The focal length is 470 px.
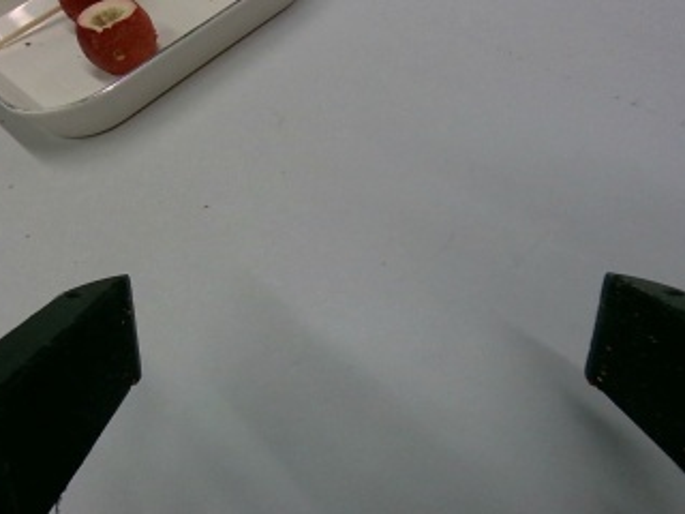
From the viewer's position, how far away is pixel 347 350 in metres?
0.116

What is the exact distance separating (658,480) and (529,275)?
1.98 inches

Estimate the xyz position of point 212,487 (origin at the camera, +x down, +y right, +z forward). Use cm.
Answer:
(5.1, -2.9, 10.1)

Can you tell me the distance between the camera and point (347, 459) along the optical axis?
102 millimetres

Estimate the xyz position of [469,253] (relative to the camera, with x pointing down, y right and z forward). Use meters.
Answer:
(-0.001, 0.034, 0.128)

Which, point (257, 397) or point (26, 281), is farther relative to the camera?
point (26, 281)

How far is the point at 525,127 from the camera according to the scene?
0.499 ft

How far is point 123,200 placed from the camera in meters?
0.154

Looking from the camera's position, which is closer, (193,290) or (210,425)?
(210,425)

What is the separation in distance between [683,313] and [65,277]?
15.1cm

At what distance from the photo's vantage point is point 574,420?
10.2cm

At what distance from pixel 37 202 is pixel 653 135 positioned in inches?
7.99

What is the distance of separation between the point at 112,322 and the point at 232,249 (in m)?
0.061

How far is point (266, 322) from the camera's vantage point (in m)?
0.123

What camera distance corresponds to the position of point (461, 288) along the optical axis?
12.3 cm

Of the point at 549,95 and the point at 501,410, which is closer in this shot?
the point at 501,410

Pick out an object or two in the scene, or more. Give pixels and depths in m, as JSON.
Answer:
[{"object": "cored red fruit", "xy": [116, 33], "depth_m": 0.170}]

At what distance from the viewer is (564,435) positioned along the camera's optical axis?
0.330 ft
